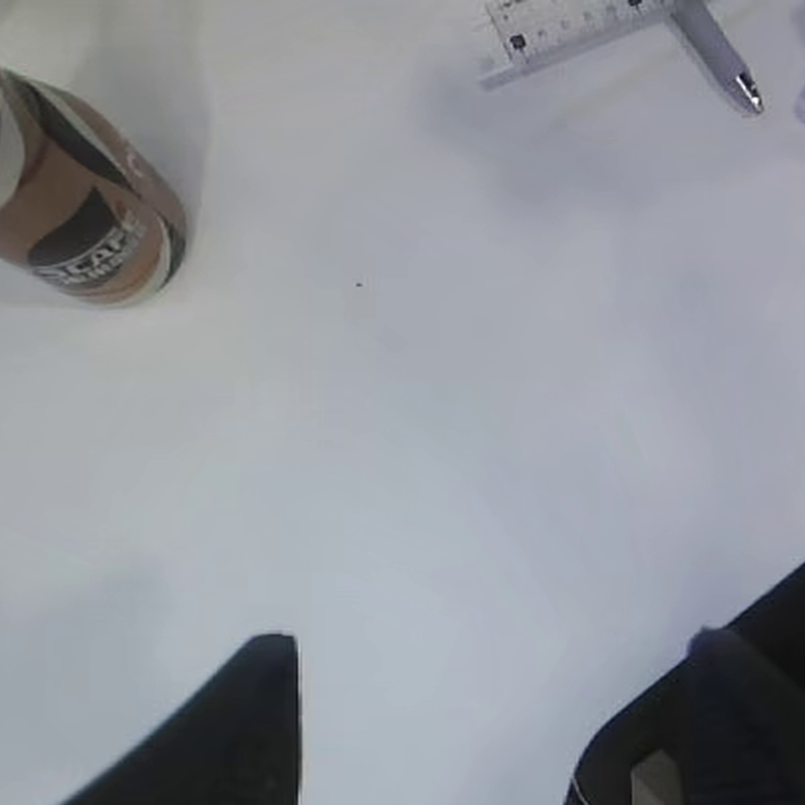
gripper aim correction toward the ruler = right by 19 millimeters and up by 85 millimeters
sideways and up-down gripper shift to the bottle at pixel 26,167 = left by 129 millimeters and up by 46 millimeters
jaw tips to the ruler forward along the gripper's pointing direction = 329 millimeters
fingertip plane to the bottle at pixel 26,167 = 186 millimeters
